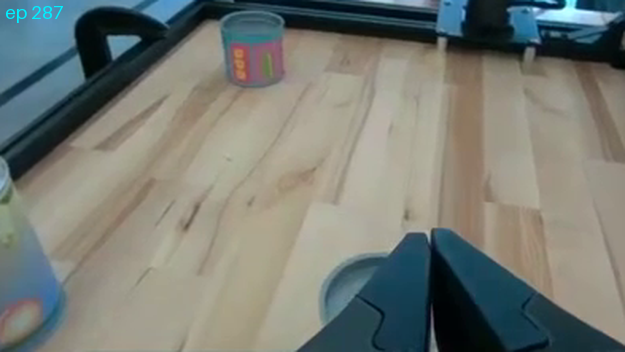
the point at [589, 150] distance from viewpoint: 0.45 m
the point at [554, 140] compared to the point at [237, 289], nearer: the point at [237, 289]
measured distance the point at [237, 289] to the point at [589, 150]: 0.33 m
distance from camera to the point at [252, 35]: 0.52 m
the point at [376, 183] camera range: 0.42 m
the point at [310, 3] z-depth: 0.70 m
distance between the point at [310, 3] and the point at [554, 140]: 0.39 m
